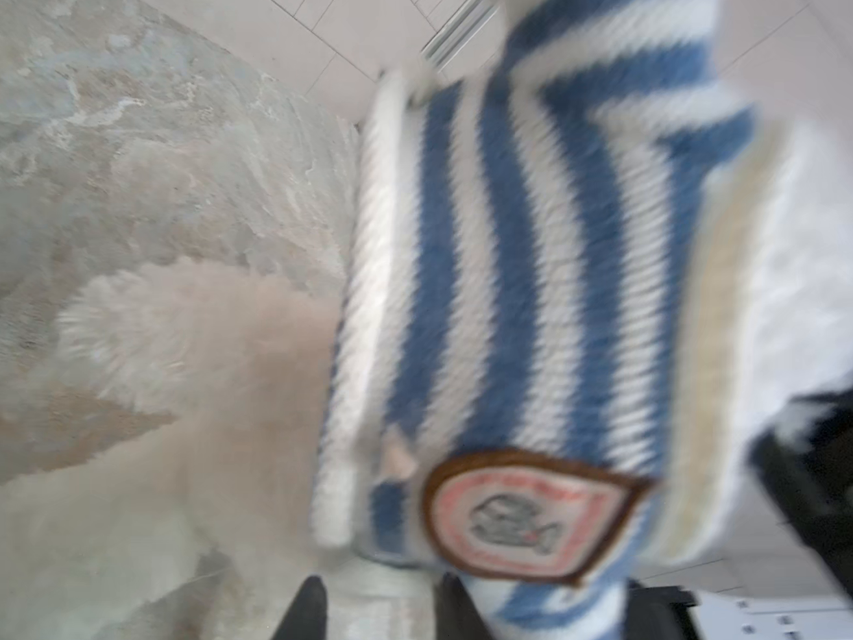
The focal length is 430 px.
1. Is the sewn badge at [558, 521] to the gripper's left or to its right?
right
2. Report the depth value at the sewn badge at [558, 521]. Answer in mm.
76 millimetres
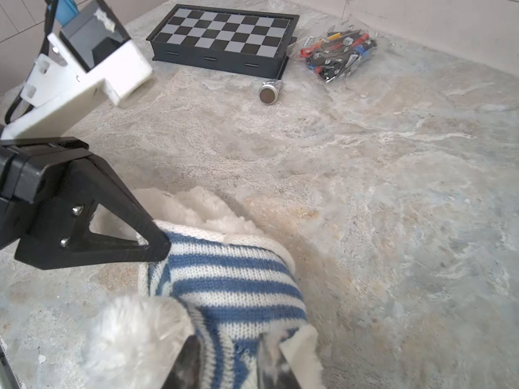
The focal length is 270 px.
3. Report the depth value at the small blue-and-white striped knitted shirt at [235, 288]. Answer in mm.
167 millimetres
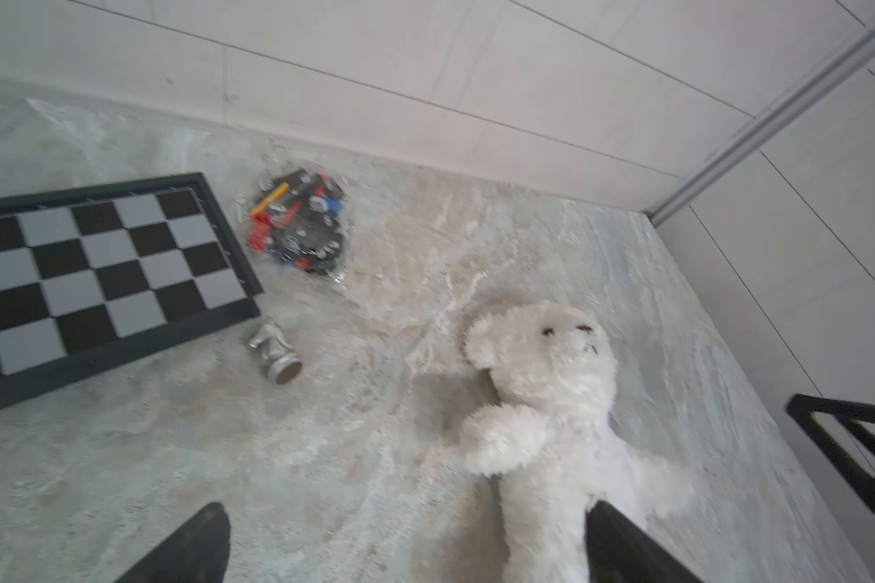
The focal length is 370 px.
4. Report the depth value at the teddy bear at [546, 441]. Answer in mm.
293 millimetres
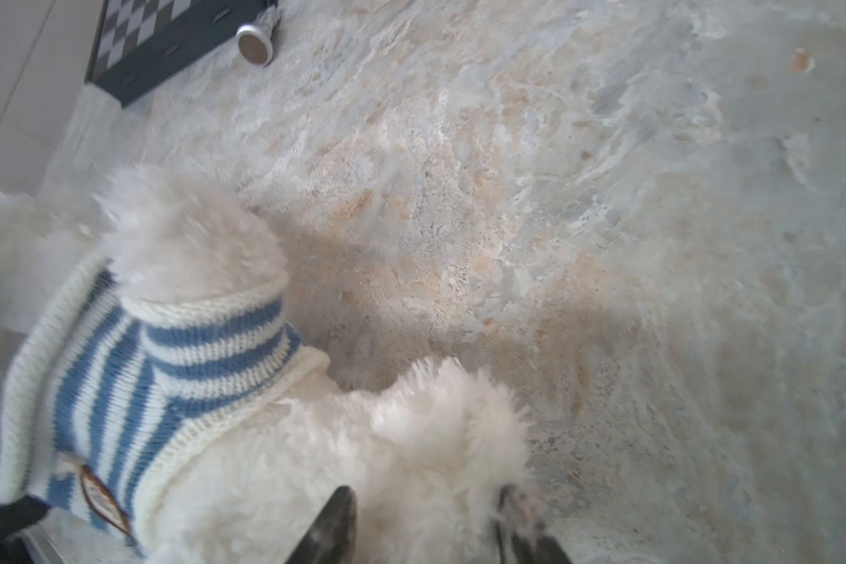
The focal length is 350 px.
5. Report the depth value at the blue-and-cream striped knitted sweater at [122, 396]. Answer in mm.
135 millimetres
